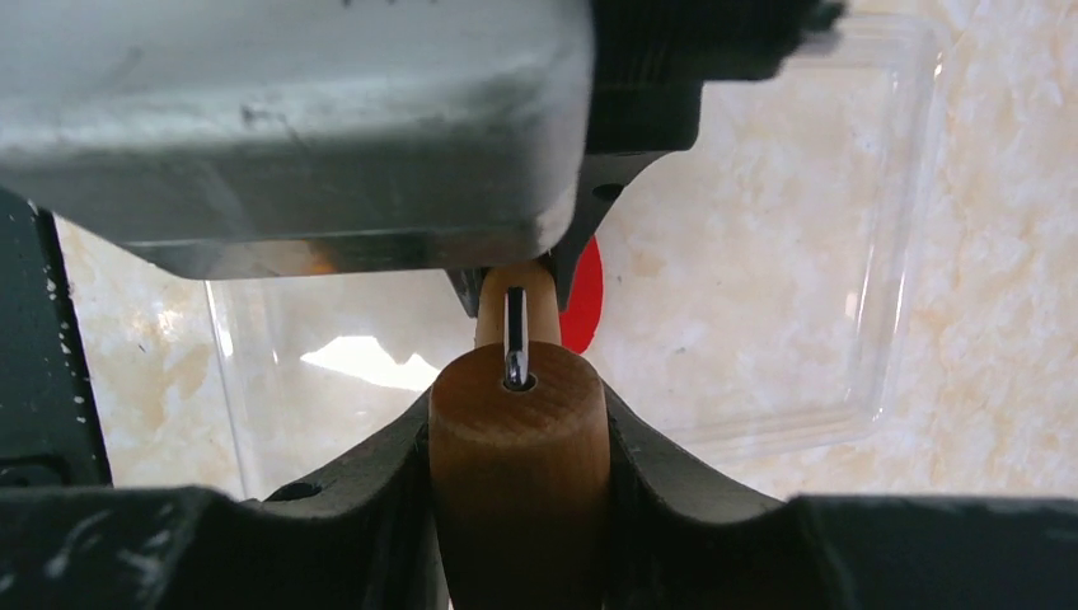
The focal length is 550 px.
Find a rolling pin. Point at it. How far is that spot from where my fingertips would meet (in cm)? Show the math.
Where the fingertips would meet: at (524, 384), depth ≈ 14.9 cm
Rolling pin: at (518, 406), depth ≈ 9.3 cm
Ahead = object depth - fingertip depth = 9.3 - 14.9 = -5.6 cm
Right of the fingertips ≈ 0.0 cm
Down from the fingertips ≈ -0.4 cm
Total distance = sqrt(ahead^2 + right^2 + down^2) = sqrt((-5.6)^2 + 0.0^2 + (-0.4)^2) = 5.6 cm
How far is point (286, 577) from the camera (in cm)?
4.8
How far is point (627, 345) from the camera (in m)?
0.314
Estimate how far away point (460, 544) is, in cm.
9.0
